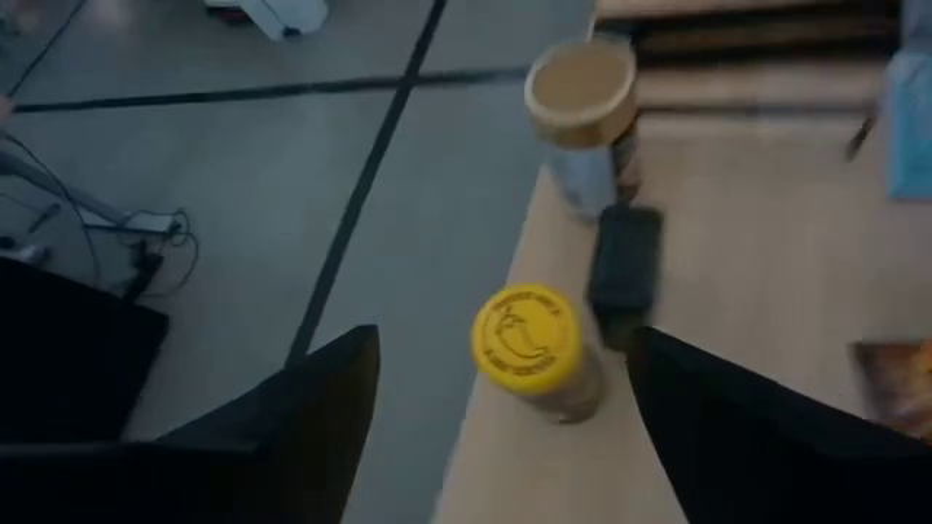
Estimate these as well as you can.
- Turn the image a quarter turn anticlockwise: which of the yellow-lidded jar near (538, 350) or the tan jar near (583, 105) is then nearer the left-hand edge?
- the tan jar
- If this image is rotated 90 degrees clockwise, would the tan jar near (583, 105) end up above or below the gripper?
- below
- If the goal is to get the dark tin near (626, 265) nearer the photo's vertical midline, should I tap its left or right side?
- right
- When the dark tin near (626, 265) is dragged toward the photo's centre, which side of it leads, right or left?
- left
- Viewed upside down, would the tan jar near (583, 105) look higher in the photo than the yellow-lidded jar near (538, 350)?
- no
